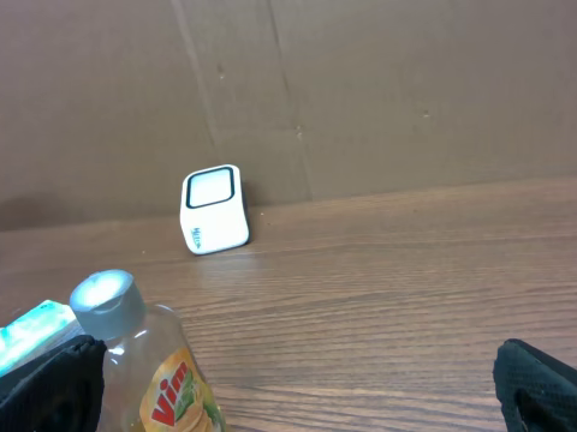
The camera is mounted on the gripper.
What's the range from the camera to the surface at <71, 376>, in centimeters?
8.5 cm
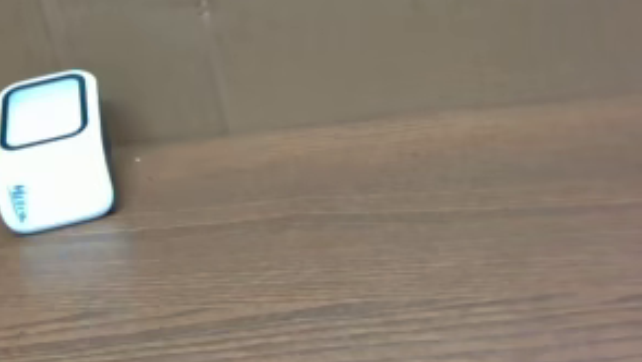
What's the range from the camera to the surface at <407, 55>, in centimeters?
60.6 cm
